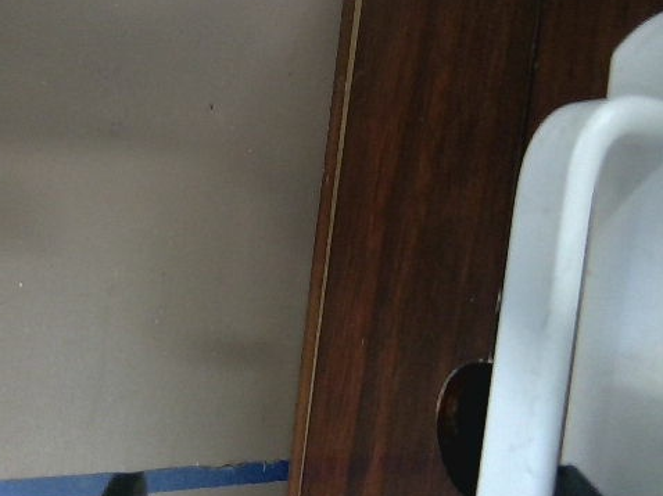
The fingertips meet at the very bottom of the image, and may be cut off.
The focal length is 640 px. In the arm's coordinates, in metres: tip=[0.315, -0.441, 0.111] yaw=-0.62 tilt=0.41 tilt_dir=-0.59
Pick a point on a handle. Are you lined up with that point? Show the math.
Handle: at (540, 330)
Where the gripper would land: (209, 371)
Offset right in the image ≈ 0.016 m
Offset up in the image ≈ 0.047 m
Image right, in the arm's axes = (cos(yaw), sin(yaw)) = (cos(-0.62), sin(-0.62)) = (0.814, -0.581)
Image up, in the arm's axes = (-sin(yaw), cos(yaw)) = (0.581, 0.814)
Move = offset right · image right + offset up · image up = 0.016 · (0.814, -0.581) + 0.047 · (0.581, 0.814) = (0.040, 0.029) m
Target = tip + move = (0.315, -0.441) + (0.040, 0.029) = (0.355, -0.412) m
Length of the move = √(0.040² + 0.029²) = 0.049 m
Lined up (within 0.02 m)? 0.049 ≥ 0.02, so no
